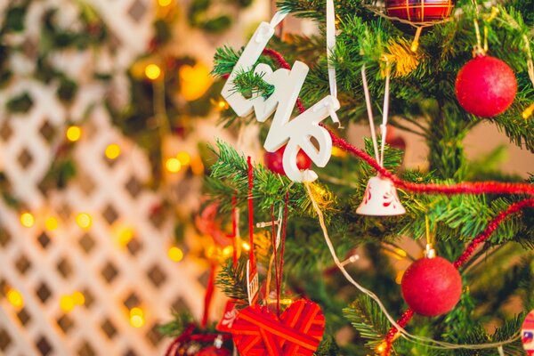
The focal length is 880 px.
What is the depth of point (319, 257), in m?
1.133
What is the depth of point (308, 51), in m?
1.133
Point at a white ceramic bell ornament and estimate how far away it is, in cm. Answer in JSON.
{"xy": [379, 184], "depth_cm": 83.6}
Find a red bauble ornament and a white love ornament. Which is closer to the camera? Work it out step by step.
Red bauble ornament: pixel (486, 86), depth ≈ 80.3 cm
White love ornament: pixel (284, 107), depth ≈ 90.8 cm
Depths: 80.3 < 90.8
Answer: red bauble ornament
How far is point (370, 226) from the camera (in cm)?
97.9
